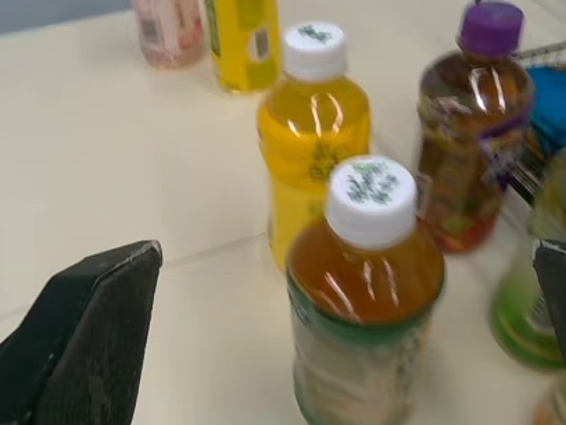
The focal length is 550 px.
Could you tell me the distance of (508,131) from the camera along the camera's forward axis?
0.284 m

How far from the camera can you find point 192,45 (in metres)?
0.529

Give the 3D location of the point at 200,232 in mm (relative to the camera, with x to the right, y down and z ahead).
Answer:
(-57, 14, 385)

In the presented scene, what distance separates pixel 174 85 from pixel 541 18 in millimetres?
394

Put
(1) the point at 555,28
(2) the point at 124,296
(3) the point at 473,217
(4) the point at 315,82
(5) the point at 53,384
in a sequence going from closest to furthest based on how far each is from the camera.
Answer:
1. (5) the point at 53,384
2. (2) the point at 124,296
3. (4) the point at 315,82
4. (3) the point at 473,217
5. (1) the point at 555,28

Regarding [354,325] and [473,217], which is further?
[473,217]

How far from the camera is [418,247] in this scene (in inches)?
8.03

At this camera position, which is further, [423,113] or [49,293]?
[423,113]

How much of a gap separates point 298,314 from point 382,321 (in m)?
0.039

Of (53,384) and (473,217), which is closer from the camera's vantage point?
(53,384)

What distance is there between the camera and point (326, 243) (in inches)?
8.15

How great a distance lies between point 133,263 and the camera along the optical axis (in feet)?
0.291

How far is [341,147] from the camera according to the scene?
270mm

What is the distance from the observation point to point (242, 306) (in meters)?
0.337

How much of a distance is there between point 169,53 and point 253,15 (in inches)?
4.54

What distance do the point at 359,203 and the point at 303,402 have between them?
0.134m

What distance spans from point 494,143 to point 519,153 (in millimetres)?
26

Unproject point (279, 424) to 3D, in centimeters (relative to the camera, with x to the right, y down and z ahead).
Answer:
(-0.2, 10.9, 28.3)

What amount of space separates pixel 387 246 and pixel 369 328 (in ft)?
0.103

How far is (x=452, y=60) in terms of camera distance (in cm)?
29.0

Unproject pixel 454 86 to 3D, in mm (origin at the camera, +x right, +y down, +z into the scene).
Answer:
(90, -66, 284)

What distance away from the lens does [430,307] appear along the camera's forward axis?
0.204 meters

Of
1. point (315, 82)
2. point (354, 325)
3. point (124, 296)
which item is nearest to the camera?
point (124, 296)
